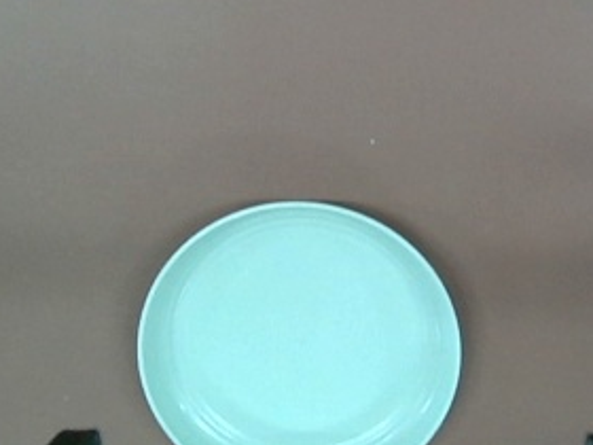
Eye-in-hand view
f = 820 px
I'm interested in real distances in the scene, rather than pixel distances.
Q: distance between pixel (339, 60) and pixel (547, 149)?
138 mm

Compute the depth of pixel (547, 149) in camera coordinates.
486 mm

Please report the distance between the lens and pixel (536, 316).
518 mm

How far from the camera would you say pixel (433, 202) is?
504 mm

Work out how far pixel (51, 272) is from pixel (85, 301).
28 mm

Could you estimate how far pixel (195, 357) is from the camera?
544 mm

